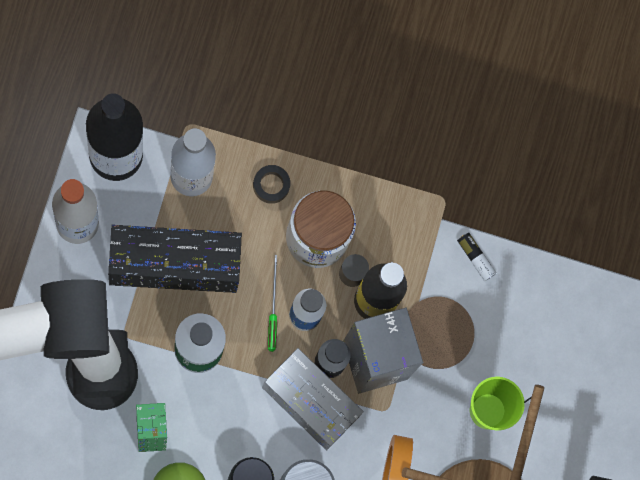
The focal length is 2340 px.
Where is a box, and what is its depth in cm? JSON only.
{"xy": [312, 399], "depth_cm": 319.0}
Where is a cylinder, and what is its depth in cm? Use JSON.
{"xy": [353, 270], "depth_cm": 324.5}
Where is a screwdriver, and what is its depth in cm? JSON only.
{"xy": [273, 317], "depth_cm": 326.6}
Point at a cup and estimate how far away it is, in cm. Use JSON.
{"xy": [496, 404], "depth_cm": 312.6}
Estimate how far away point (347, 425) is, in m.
3.188
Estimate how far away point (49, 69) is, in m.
4.003
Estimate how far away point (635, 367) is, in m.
3.304
